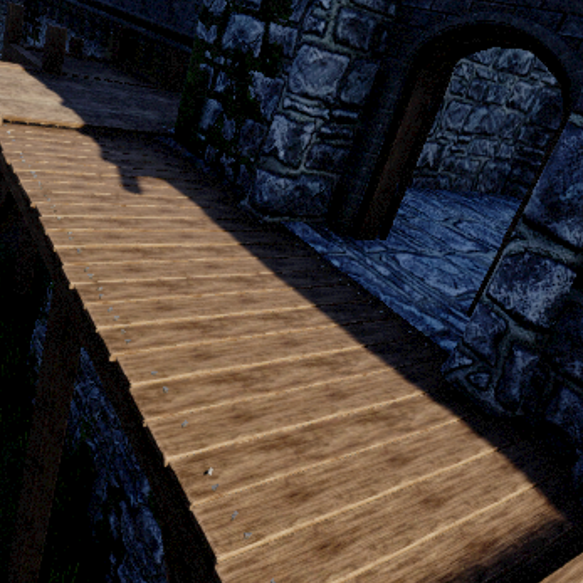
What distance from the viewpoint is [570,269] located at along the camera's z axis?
13.8ft

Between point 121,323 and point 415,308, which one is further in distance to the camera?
point 415,308

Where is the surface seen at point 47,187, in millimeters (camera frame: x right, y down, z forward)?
(-2774, -1188, 5731)

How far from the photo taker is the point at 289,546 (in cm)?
294

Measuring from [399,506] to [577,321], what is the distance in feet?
6.53

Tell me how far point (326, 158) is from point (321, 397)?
11.8ft

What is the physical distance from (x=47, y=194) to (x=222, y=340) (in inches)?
113

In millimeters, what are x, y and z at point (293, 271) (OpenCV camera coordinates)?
(-4, -246, 5816)

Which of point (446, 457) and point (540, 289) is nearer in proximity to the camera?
point (446, 457)

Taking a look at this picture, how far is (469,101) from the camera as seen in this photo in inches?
408

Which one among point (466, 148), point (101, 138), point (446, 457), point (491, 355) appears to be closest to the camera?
point (446, 457)

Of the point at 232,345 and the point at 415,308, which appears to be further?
the point at 415,308

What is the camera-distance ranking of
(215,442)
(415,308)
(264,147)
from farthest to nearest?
(264,147) > (415,308) > (215,442)

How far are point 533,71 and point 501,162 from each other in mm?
1958

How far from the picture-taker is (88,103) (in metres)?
9.13

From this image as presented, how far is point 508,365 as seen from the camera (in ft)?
14.8

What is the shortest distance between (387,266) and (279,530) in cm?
409

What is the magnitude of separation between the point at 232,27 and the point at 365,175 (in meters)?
3.00

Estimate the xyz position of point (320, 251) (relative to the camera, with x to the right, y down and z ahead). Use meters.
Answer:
(0.31, -0.51, 6.37)

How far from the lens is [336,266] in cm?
644

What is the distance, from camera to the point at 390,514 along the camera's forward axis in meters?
3.37

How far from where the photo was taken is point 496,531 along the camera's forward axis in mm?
3549

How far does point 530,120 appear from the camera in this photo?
1187cm
